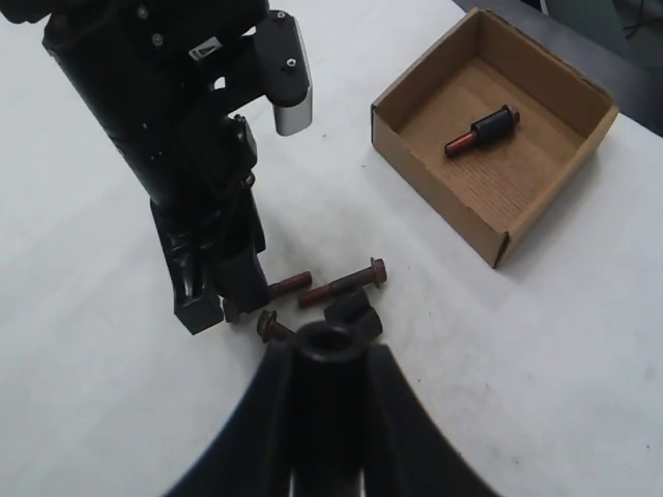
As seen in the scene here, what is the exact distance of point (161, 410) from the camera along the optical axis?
13.72 inches

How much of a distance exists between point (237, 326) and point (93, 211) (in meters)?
0.154

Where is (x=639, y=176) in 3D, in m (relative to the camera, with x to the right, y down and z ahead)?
(0.221, -0.036, 0.384)

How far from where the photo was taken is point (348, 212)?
1.312 ft

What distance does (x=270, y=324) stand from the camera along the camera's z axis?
355 millimetres

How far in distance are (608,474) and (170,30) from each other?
0.333 m

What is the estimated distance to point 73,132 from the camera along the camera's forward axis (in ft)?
1.490

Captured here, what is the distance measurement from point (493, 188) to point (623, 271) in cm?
10.3

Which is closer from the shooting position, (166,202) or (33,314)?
(166,202)

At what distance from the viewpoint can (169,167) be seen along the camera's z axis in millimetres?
257

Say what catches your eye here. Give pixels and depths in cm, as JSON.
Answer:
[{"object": "black sleeve", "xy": [348, 305], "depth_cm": 35.0}]

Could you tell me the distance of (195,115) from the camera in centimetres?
25.2

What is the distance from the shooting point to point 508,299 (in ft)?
1.161

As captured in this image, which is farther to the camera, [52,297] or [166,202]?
[52,297]

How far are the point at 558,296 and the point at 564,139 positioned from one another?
0.424ft

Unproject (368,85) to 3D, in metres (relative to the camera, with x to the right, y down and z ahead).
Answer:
(0.028, -0.121, 0.456)

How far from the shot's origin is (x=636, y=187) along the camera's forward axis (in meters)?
0.380

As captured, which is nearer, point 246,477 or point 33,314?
point 246,477
